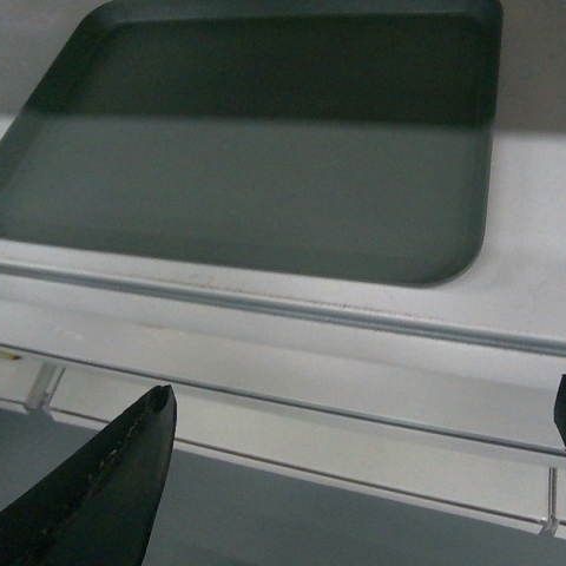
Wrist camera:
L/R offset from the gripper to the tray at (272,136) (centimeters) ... left 5
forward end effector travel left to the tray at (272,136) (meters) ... 0.26
